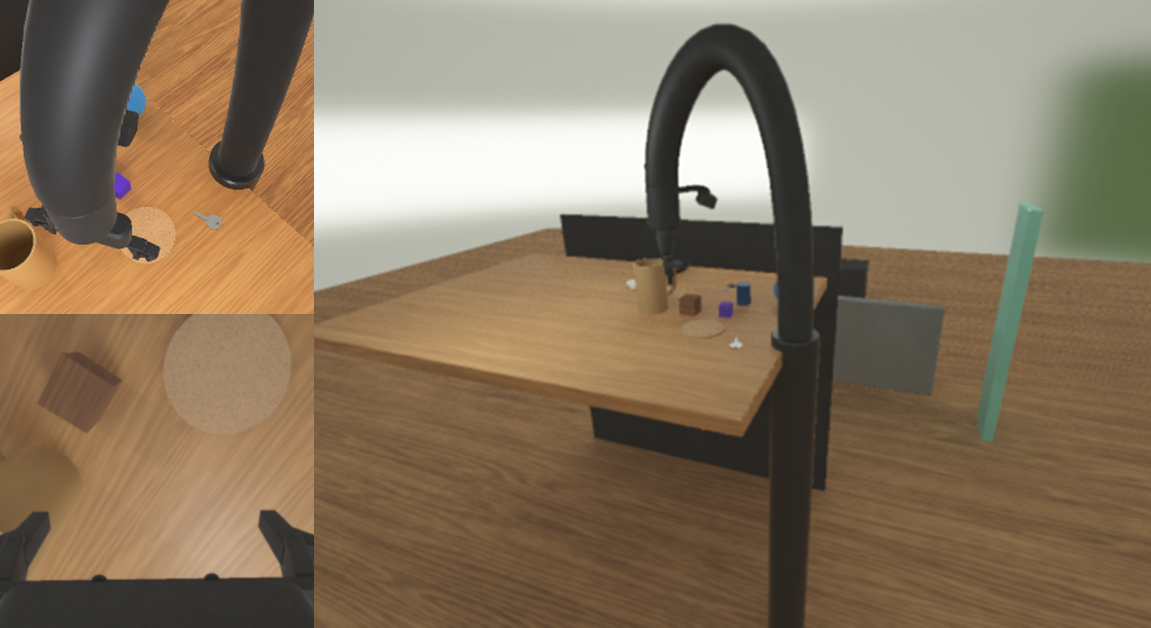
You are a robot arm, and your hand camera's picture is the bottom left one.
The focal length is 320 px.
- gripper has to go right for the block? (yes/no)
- No
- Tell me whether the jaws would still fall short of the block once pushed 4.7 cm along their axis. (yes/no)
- Yes
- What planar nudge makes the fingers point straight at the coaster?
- Right by 5.1 cm, up by 6.1 cm
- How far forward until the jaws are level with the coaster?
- Roughly 9.9 cm
